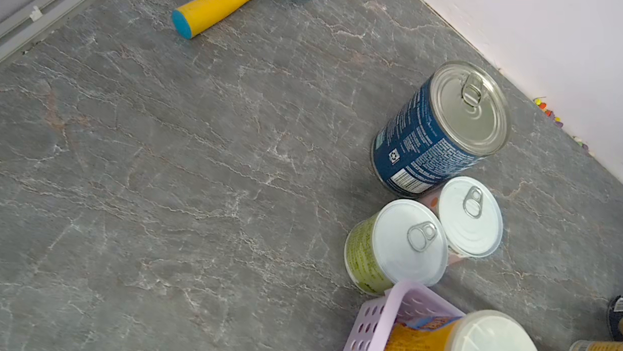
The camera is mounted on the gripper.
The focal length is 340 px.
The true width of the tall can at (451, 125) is 7.6 centimeters.
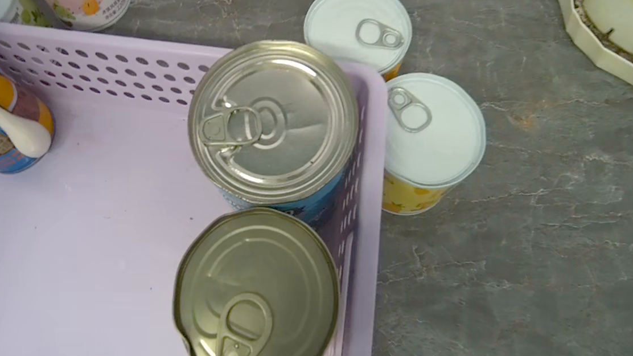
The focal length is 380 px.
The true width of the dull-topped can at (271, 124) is 8.5 centimeters.
